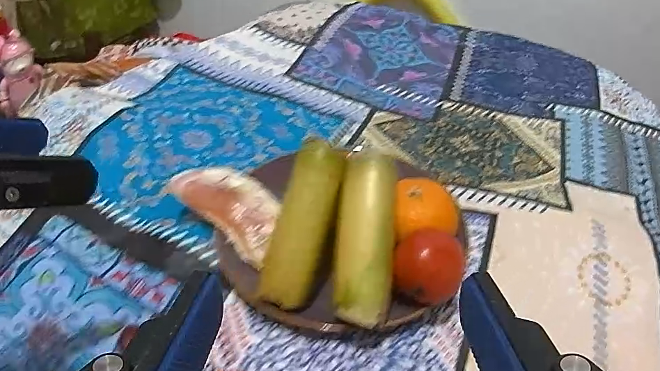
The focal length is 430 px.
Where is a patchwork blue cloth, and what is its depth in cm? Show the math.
Pixel: (383, 58)
Opposite edges: (316, 37), (448, 76)
Size in pixels = √((448 − 316)² + (76 − 37)²) = 138 px
True size ≈ 19.9 cm
Depth = focal length × true size ÷ size in pixels = 430 × 19.9 ÷ 138 = 62.0 cm
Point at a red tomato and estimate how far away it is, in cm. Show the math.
Pixel: (429, 259)
Opposite edges: (429, 229), (429, 305)
Size in pixels = 305 − 229 = 76 px
True size ≈ 4.9 cm
Depth = focal length × true size ÷ size in pixels = 430 × 4.9 ÷ 76 = 27.7 cm
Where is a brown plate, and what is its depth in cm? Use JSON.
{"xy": [317, 315], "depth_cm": 26.5}
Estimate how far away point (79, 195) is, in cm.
13.9
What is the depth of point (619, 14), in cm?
110.4
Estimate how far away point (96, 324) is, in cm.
26.1
